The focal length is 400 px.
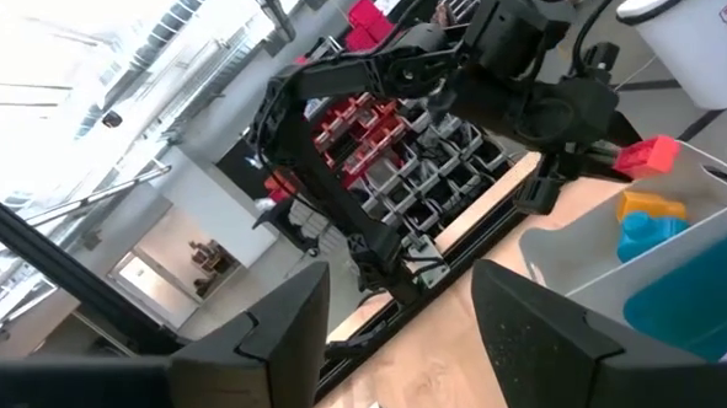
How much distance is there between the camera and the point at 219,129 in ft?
15.798

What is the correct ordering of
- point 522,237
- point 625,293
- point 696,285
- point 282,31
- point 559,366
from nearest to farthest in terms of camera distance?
point 559,366 < point 696,285 < point 625,293 < point 522,237 < point 282,31

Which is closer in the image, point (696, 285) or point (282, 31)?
point (696, 285)

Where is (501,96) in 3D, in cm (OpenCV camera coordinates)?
(13.2, -10.4, 38.2)

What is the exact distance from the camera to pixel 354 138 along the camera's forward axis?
7.625 feet

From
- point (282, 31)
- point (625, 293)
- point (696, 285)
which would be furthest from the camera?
point (282, 31)

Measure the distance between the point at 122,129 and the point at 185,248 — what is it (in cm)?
158.0

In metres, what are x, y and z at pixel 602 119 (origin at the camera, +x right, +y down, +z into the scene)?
(0.209, -0.074, 0.347)

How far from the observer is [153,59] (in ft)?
12.761

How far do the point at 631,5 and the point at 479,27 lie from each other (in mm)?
1817

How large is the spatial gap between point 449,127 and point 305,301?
227.8 centimetres

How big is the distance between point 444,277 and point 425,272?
38 mm

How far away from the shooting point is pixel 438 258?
712mm

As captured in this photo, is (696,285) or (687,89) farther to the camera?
(687,89)

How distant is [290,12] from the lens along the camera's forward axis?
4712mm

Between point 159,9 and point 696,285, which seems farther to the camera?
point 159,9

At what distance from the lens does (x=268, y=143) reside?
0.543 meters

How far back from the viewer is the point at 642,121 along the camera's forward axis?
2.138 meters

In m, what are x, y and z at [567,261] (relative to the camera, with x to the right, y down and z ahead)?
(0.255, 0.071, 0.494)

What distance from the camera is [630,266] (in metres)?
0.342

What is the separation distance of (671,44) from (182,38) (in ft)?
12.564

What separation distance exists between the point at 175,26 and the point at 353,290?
2954mm

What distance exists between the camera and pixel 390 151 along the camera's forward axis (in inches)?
91.08
